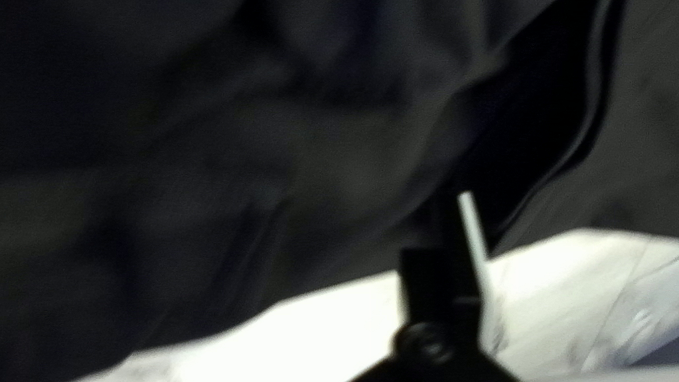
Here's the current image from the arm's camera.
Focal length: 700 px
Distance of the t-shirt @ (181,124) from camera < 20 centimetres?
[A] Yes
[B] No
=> A
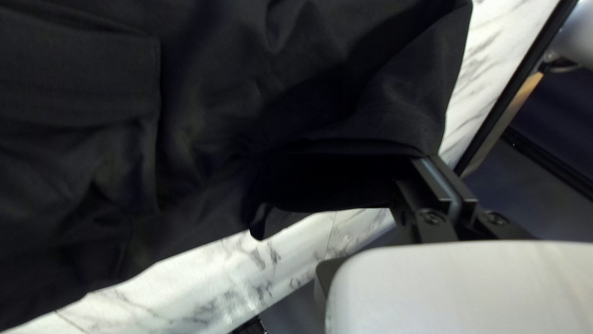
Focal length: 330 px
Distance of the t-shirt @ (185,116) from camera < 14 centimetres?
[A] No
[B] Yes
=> A
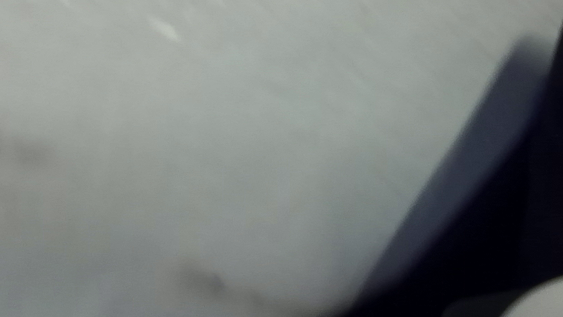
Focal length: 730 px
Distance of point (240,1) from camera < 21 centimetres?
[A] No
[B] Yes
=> B
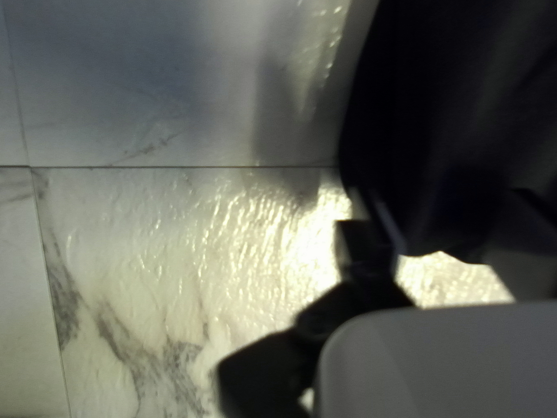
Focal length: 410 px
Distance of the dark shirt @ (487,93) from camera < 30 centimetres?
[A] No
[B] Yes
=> B
